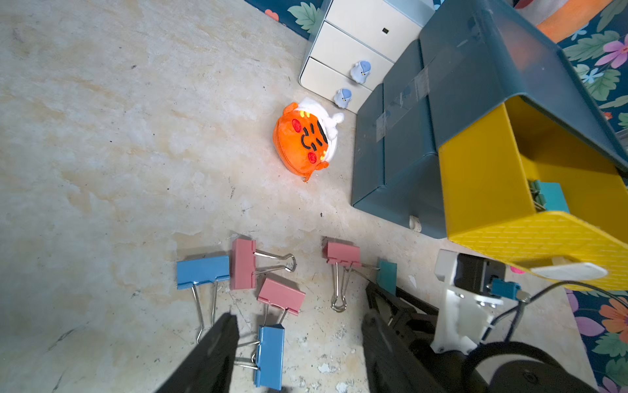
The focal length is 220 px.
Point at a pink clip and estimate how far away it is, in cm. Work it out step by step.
Location: (278, 295)
Endpoints: (261, 288), (301, 304)
Size in pixels = √((301 - 261)² + (304 - 288)²) = 43 px
True size ≈ 5.0 cm
Distance = focal length · true size / size in pixels = 220 · 5.0 / 43 = 25.6 cm
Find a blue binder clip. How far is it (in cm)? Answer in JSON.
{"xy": [197, 272], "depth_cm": 22.6}
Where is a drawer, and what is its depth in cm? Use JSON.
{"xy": [337, 49], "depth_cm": 35.3}
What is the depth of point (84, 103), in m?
0.261
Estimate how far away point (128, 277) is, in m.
0.216
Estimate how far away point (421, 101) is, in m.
0.261
